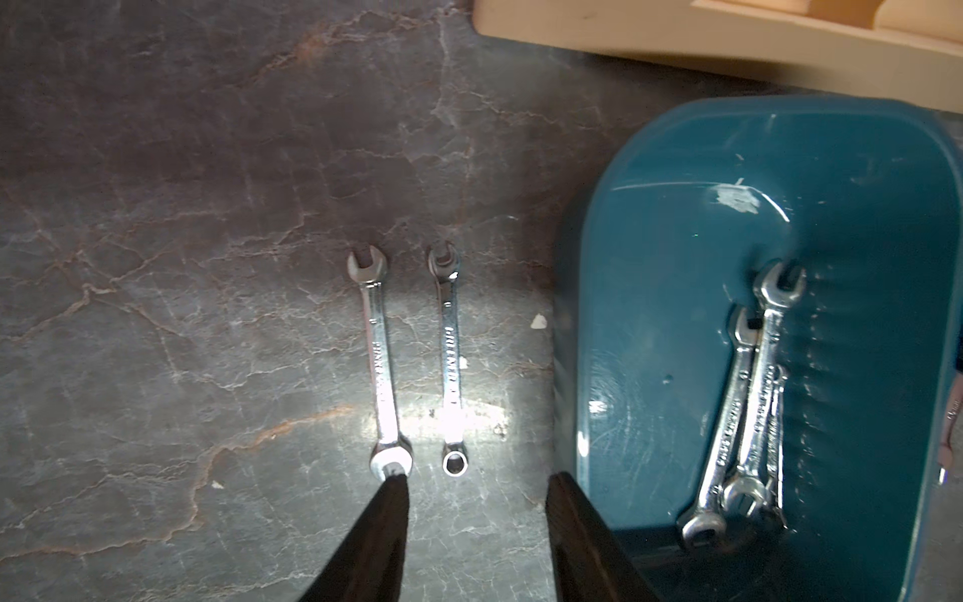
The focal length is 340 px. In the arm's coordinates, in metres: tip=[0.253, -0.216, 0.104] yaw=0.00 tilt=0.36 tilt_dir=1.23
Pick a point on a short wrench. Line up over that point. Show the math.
Short wrench: pixel (777, 299)
Spot straight below the gripper: (458, 373)
Error right in the image ≈ 0.180 m
Error up in the image ≈ 0.035 m
Image right, in the arm's axes = (cos(yaw), sin(yaw)) = (cos(0.00), sin(0.00)) = (1.000, 0.000)
Image up, in the arm's axes = (-sin(yaw), cos(yaw)) = (0.000, 1.000)
Move = error right · image right + error up · image up = 0.180 · (1.000, 0.000) + 0.035 · (0.000, 1.000) = (0.180, 0.035) m
New position = tip + move = (0.253, -0.216) + (0.180, 0.035) = (0.433, -0.181) m
Distance to move = √(0.180² + 0.035²) = 0.183 m
Lined up before moving (within 0.02 m)? 0.183 ≥ 0.02, so no
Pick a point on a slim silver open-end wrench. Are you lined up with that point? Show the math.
Slim silver open-end wrench: pixel (443, 264)
Spot straight below the gripper: (458, 373)
Error right in the image ≈ -0.008 m
Error up in the image ≈ 0.056 m
Image right, in the arm's axes = (cos(yaw), sin(yaw)) = (cos(0.00), sin(0.00)) = (1.000, 0.000)
Image up, in the arm's axes = (-sin(yaw), cos(yaw)) = (0.000, 1.000)
Move = error right · image right + error up · image up = -0.008 · (1.000, 0.000) + 0.056 · (0.000, 1.000) = (-0.008, 0.056) m
New position = tip + move = (0.253, -0.216) + (-0.008, 0.056) = (0.245, -0.160) m
Distance to move = √((-0.008)² + 0.056²) = 0.057 m
Lined up (within 0.02 m)? 0.057 ≥ 0.02, so no
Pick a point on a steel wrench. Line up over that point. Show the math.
Steel wrench: pixel (700, 519)
Spot straight below the gripper: (458, 373)
Error right in the image ≈ 0.149 m
Error up in the image ≈ -0.094 m
Image right, in the arm's axes = (cos(yaw), sin(yaw)) = (cos(0.00), sin(0.00)) = (1.000, 0.000)
Image up, in the arm's axes = (-sin(yaw), cos(yaw)) = (0.000, 1.000)
Move = error right · image right + error up · image up = 0.149 · (1.000, 0.000) + (-0.094) · (0.000, 1.000) = (0.149, -0.094) m
New position = tip + move = (0.253, -0.216) + (0.149, -0.094) = (0.402, -0.310) m
Distance to move = √(0.149² + (-0.094)²) = 0.176 m
Lined up before moving (within 0.02 m)? 0.176 ≥ 0.02, so no
